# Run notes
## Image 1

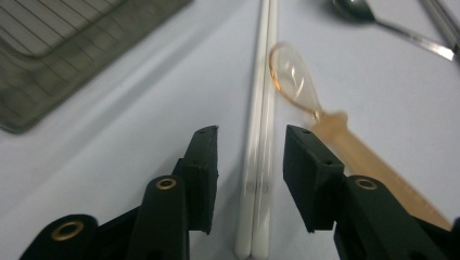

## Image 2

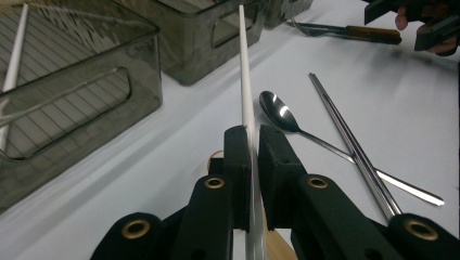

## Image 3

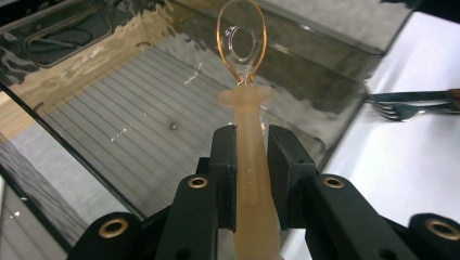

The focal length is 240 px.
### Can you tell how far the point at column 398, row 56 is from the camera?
Looks like 302 mm.

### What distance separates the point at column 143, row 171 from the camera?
Depth: 201 mm.

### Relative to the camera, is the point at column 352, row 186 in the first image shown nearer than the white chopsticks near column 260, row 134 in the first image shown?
yes

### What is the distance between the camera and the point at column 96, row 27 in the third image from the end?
Approximately 127 mm.

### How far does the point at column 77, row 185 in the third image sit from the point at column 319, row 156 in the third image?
Around 209 mm.

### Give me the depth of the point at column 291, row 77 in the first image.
152 mm or so.

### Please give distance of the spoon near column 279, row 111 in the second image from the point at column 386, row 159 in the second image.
Roughly 117 mm.

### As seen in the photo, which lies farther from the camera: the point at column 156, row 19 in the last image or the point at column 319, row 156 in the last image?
The more distant is the point at column 156, row 19 in the last image.

